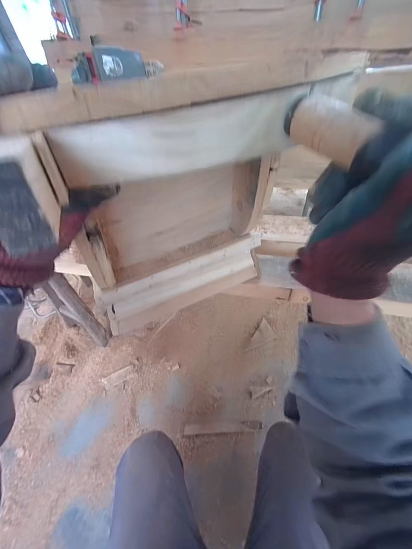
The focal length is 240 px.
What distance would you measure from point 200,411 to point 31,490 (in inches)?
24.54

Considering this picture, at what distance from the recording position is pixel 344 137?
148mm

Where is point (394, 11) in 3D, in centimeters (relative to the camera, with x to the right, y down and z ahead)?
(67.6, -94.5, 84.7)

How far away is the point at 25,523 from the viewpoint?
75.7 centimetres

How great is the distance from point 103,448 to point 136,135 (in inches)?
42.57

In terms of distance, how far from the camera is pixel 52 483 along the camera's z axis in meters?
0.817

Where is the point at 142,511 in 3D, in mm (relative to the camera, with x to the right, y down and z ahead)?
(-145, 540, 538)

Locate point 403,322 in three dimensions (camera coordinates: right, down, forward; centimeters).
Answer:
(91.2, 22.4, 109.0)

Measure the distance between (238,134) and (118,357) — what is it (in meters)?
1.125

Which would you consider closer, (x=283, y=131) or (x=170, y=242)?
(x=283, y=131)

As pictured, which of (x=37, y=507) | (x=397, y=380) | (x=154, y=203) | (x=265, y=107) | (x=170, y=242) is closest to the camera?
(x=265, y=107)

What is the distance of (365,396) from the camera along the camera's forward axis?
0.201 m

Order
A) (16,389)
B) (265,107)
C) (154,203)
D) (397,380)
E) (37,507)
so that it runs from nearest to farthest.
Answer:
(265,107)
(397,380)
(154,203)
(37,507)
(16,389)

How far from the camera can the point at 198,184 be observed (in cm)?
41.8

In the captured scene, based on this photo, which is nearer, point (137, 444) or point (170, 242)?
point (170, 242)

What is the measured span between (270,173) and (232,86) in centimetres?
24.9

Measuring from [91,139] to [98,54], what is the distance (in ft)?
1.914

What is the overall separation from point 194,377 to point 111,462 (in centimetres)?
40.7

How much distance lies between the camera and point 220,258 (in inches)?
21.46

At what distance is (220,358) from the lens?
106.4cm

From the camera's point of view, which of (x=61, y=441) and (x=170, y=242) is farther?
(x=61, y=441)

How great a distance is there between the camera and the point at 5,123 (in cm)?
14.7

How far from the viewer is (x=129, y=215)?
406mm
